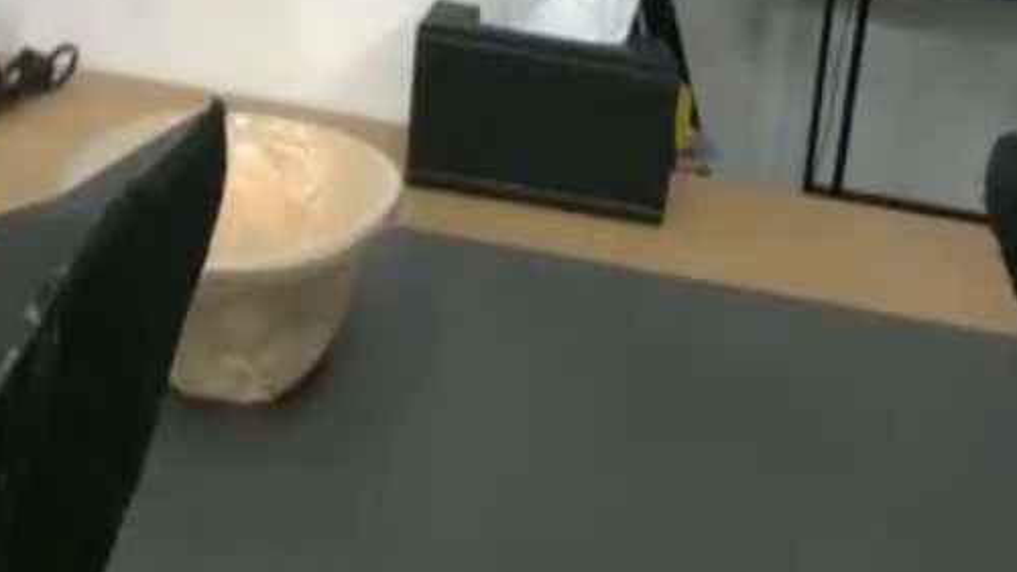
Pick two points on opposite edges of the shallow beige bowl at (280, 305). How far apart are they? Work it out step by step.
Actual size ≈ 14.9 cm
Endpoints: (259, 402), (320, 128)
Size in pixels = √((320 − 259)² + (402 − 128)²) = 281 px
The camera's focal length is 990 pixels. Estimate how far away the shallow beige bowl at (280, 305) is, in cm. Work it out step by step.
Distance = focal length × actual size ÷ size in pixels = 990 × 14.9 ÷ 281 = 52.5 cm
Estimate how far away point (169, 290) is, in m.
0.11
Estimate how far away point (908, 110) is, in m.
2.78
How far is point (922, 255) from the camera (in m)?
0.76
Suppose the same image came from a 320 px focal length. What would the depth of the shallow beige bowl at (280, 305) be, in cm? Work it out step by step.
Distance = focal length × actual size ÷ size in pixels = 320 × 14.9 ÷ 281 = 17.0 cm
